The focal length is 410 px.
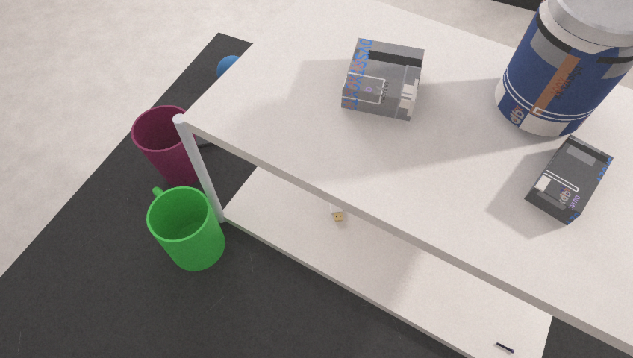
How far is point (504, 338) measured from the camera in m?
0.495

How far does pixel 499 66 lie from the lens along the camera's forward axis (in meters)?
0.448

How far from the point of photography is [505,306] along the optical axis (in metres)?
0.515

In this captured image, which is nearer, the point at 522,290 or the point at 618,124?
the point at 522,290

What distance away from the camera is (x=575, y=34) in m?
0.309

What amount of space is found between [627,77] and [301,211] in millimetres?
1675

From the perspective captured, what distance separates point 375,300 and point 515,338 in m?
0.173

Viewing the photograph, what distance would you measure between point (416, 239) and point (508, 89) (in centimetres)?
17.4

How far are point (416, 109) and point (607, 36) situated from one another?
0.164 m

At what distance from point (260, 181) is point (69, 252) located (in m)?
0.282

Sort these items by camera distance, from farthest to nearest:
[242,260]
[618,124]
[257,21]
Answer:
[257,21] → [242,260] → [618,124]

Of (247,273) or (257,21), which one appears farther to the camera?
(257,21)

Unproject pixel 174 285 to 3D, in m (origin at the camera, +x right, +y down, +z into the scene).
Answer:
(-0.190, 0.142, 0.542)

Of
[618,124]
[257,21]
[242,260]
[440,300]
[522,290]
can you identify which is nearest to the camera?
[522,290]

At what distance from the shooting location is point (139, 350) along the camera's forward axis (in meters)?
0.499

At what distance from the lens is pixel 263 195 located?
0.599 m

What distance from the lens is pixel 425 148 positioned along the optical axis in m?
0.388

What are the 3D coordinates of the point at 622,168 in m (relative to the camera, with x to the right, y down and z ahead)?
(0.283, -0.009, 0.377)

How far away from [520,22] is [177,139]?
1.721 m

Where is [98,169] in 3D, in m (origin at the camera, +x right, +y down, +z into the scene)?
(-0.342, -0.015, 0.639)

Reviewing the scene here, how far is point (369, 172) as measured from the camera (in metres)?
0.373

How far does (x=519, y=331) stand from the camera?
500 millimetres
